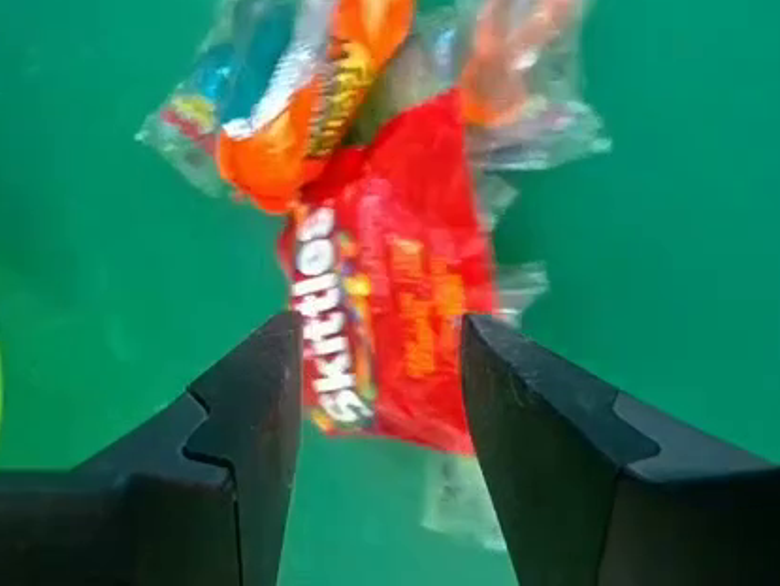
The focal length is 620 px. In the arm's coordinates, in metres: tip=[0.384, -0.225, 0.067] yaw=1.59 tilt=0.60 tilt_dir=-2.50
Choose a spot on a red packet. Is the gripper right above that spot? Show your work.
Red packet: at (385, 249)
Where the gripper would land: (443, 340)
Error right in the image ~ -0.015 m
Error up in the image ~ 0.022 m
Image right, in the arm's axes = (cos(yaw), sin(yaw)) = (cos(1.59), sin(1.59)) = (-0.019, 1.000)
Image up, in the arm's axes = (-sin(yaw), cos(yaw)) = (-1.000, -0.019)
Move = error right * image right + error up * image up = -0.015 * (-0.019, 1.000) + 0.022 * (-1.000, -0.019) = (-0.022, -0.015) m
Target = tip + move = (0.384, -0.225) + (-0.022, -0.015) = (0.362, -0.240) m
Length of the move = sqrt((-0.022)**2 + (-0.015)**2) = 0.027 m
Lined up (within 0.02 m)? 0.027 >= 0.02, so no
